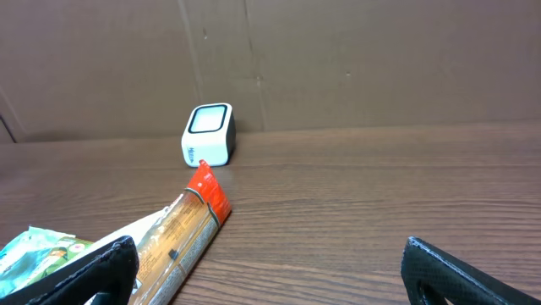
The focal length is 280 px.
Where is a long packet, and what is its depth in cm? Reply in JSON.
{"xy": [177, 238], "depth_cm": 30.3}
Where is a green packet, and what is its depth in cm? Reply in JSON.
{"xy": [70, 246], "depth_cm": 31.9}
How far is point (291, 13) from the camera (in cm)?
54.0
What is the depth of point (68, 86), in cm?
74.3
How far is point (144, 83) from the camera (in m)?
0.684
